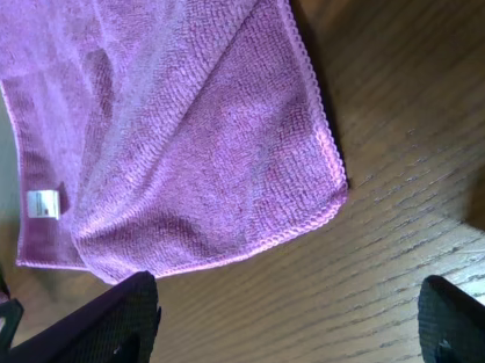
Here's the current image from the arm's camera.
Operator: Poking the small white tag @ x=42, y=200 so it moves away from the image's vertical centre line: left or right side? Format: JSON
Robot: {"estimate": "right"}
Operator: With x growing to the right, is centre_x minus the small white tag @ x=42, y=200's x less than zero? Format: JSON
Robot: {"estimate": "no"}
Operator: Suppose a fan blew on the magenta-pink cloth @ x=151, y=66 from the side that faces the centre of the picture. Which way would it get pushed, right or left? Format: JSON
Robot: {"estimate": "left"}
